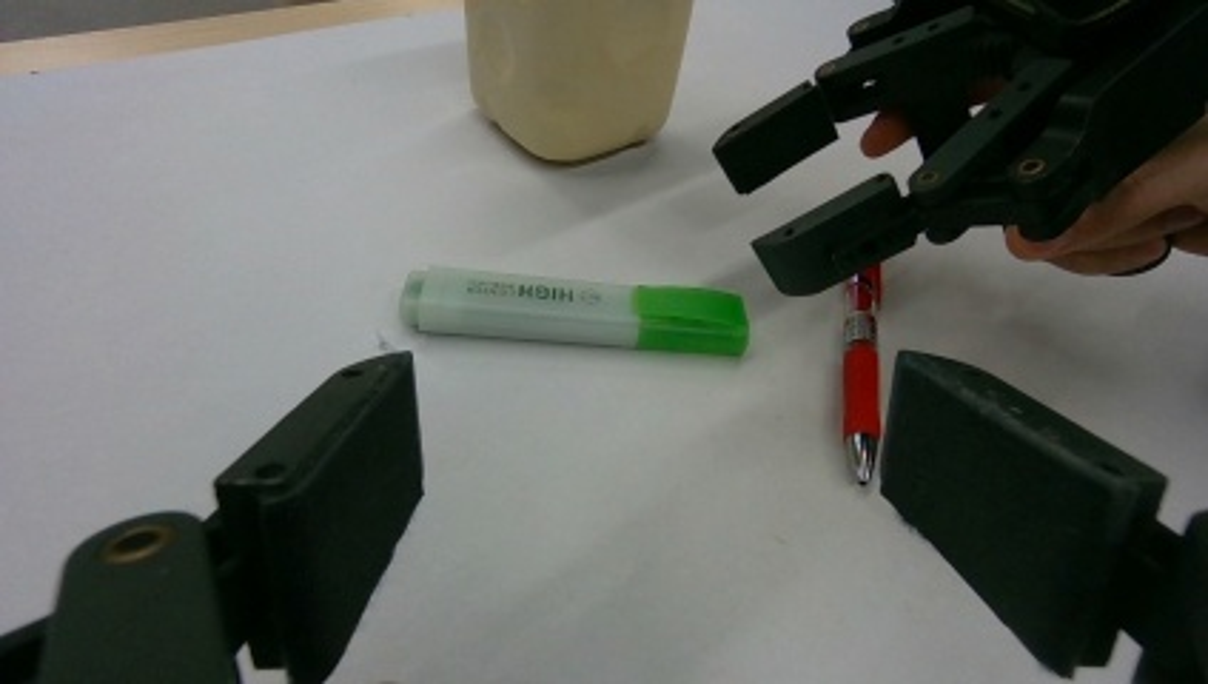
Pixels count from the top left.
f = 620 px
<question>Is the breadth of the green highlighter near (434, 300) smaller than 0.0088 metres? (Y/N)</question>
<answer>N</answer>
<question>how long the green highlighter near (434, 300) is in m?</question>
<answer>The estimate for the length of the green highlighter near (434, 300) is 0.121 metres.</answer>
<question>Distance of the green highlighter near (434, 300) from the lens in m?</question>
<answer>Looking through the camera, the green highlighter near (434, 300) is about 0.209 metres away.</answer>
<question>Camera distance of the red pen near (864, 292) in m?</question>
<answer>Looking through the camera, the red pen near (864, 292) is about 0.245 metres away.</answer>
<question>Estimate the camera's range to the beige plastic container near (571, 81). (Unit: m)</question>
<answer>Along the camera's viewing axis, the beige plastic container near (571, 81) is 0.260 metres out.</answer>
